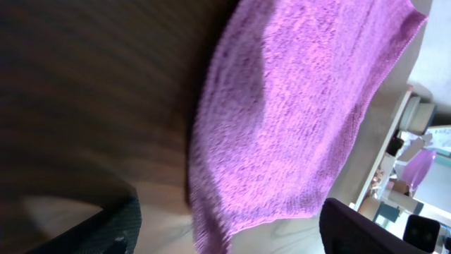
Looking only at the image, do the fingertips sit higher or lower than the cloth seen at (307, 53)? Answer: lower
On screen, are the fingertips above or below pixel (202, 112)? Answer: below
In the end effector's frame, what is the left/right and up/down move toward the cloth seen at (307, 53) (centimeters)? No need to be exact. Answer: 6 centimeters to the right, then 5 centimeters up
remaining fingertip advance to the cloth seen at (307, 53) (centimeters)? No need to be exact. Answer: 9 centimeters
